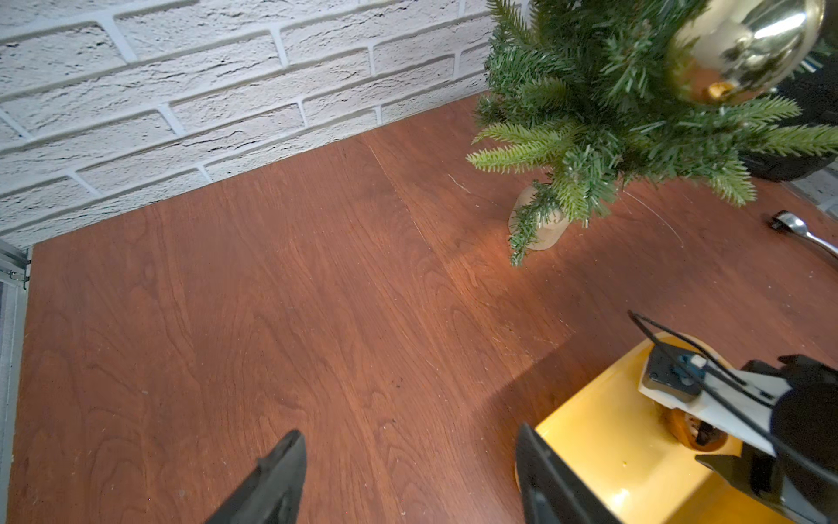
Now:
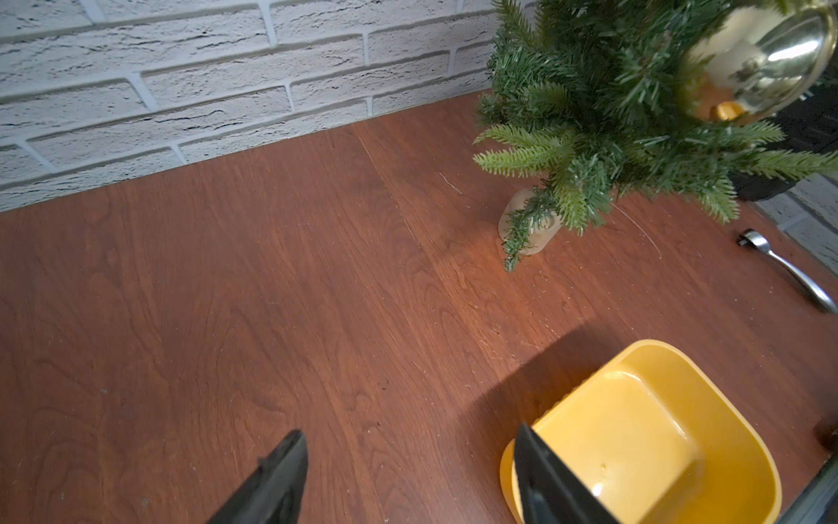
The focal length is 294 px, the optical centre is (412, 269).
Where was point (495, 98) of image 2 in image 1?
[493, 97]
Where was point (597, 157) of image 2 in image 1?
[592, 148]
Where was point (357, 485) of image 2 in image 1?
[375, 479]
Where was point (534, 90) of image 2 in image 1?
[531, 87]
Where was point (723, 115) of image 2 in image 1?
[716, 96]
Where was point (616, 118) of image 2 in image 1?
[611, 108]
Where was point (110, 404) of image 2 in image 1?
[150, 404]
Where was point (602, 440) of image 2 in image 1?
[622, 435]
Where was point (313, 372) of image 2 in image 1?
[331, 371]
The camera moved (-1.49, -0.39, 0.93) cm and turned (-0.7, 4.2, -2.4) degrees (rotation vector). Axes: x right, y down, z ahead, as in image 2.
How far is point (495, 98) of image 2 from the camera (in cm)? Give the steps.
Match in image 1: (493, 97)
Lens distortion: small, but non-square pixels can throw off triangulation
Depth by eye ≈ 26.8 cm
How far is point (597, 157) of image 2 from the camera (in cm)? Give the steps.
Match in image 1: (592, 148)
Lens distortion: small
With the camera's turn undone = (592, 148) rotated by (0.7, -4.2, 2.4) degrees = (569, 156)
Shift in x = 569 − 597 = -28 px
Pixels from centre = 569 − 412 = 157 px
Depth = (focal length × move right − pixels from centre × move ahead) ÷ shift = (294 × (-1.49) − 157 × 0.93) ÷ (-28) = (-438.06 − 146.01) ÷ (-28) = -584.07 ÷ (-28) = 20.9 cm
